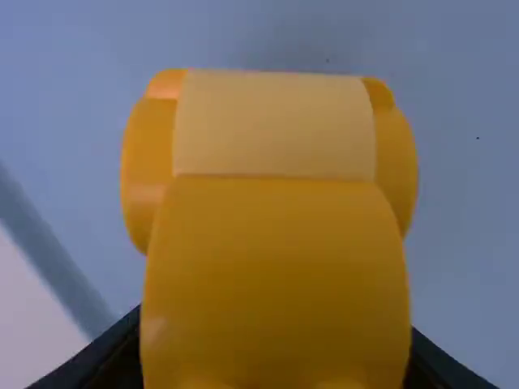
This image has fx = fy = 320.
I can touch the taxi at x=276, y=284 with my fingertips by moving 0.002 metres right, 0.035 metres up and 0.027 metres back.
